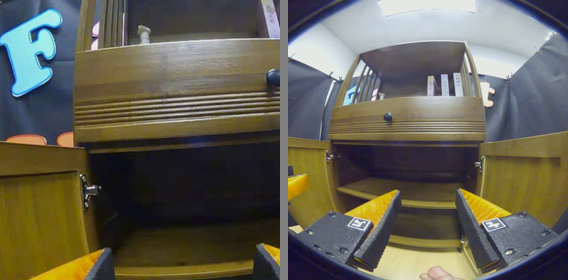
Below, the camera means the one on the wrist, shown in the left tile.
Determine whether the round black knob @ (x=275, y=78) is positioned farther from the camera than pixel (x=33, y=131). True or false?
False.
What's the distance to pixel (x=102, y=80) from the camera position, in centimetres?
Approximately 35.7 centimetres.
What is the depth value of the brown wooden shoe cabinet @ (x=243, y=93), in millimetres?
Approximately 330 millimetres.
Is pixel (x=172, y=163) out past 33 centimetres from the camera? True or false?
True.
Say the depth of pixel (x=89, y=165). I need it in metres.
Approximately 0.381 metres.
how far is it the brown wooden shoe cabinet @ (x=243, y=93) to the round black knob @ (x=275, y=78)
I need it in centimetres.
Approximately 4.8 centimetres.
